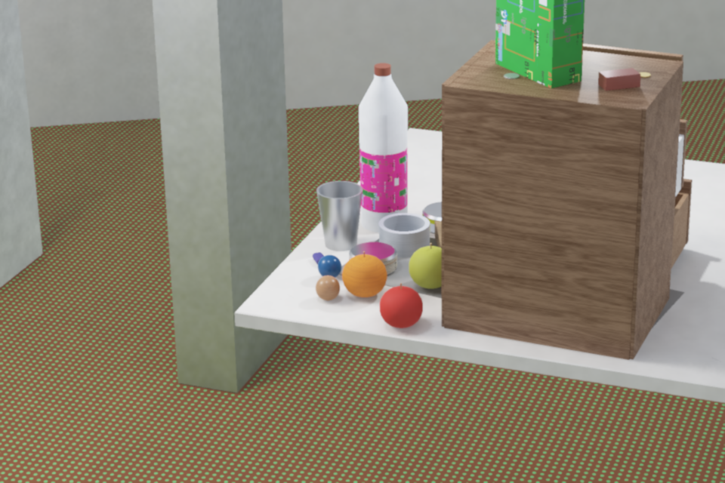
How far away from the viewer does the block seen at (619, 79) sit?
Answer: Around 2.76 m.
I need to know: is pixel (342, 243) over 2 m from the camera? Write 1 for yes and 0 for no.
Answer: 1
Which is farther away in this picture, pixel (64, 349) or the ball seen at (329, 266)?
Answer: Pixel (64, 349).
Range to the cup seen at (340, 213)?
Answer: Around 3.21 m.
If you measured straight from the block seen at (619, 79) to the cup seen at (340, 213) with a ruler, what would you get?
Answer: Around 0.66 m.
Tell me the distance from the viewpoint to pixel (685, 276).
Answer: Around 3.14 m.
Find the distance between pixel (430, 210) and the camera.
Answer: Around 3.33 m.
